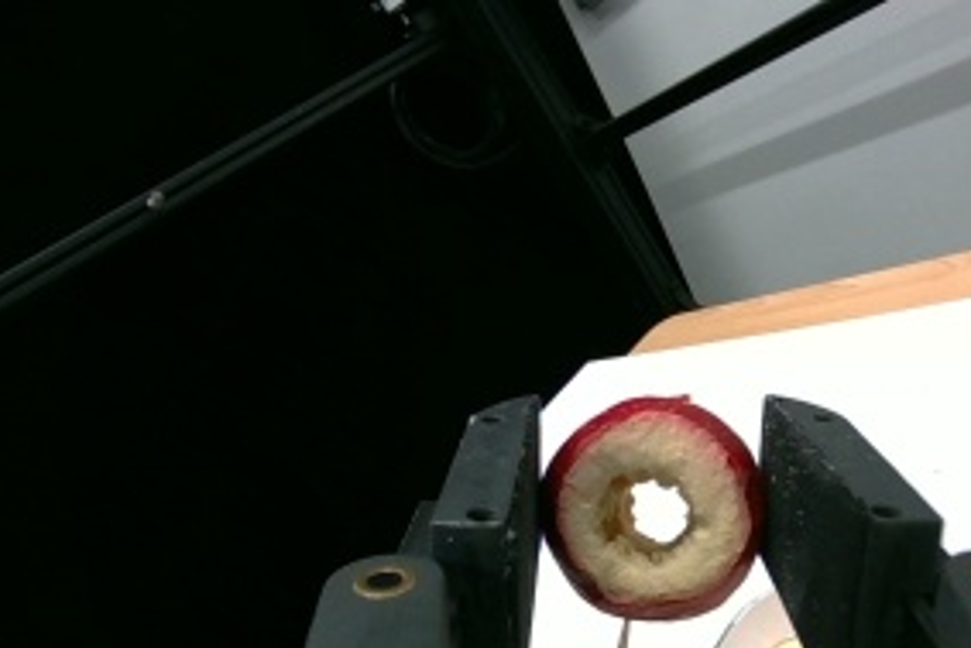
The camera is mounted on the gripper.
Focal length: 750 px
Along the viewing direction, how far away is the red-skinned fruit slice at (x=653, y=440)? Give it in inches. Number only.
3.3
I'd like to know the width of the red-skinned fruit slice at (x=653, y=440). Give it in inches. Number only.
0.9
